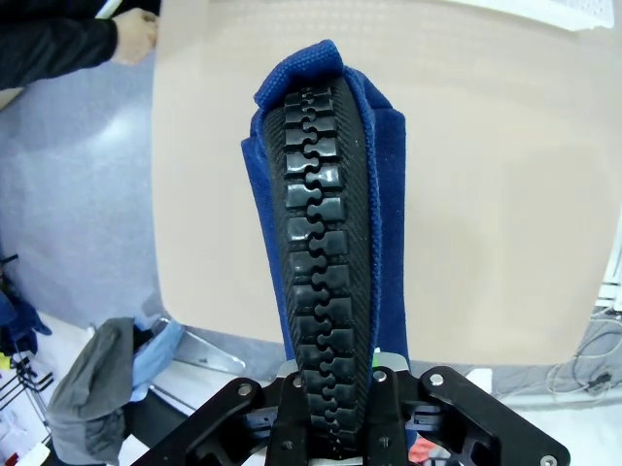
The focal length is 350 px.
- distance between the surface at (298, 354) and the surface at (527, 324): 16 inches
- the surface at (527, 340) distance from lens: 15 inches
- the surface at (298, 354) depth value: 3 inches
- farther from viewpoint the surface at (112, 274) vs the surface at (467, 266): the surface at (112, 274)
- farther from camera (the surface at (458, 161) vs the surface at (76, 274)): the surface at (76, 274)
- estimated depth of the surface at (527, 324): 15 inches
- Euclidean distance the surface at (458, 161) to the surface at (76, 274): 81 inches
